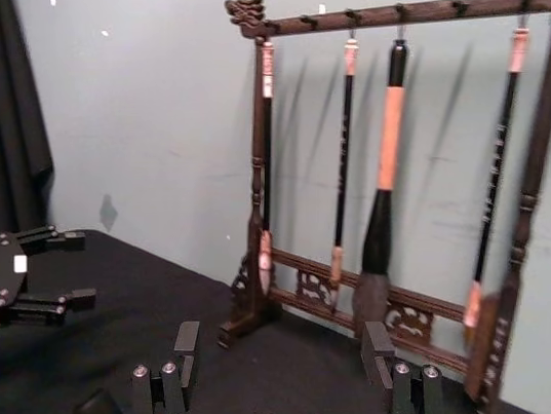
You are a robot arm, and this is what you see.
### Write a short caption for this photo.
Calligraphy brushes hanging from a wooden rack

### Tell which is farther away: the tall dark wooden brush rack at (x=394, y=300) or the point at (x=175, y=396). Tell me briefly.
The tall dark wooden brush rack at (x=394, y=300) sits farther back.

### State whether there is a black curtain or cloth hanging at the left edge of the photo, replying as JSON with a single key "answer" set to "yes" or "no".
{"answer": "yes"}

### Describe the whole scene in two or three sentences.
A dark carved wooden rack stands on a black-covered surface in front of a pale wall, with four brushes of different thicknesses hanging from it. Black gripper fingers reach in from the bottom edge, and part of another black mechanical gripper is visible on the left. Dark fabric hangs in the upper left corner.

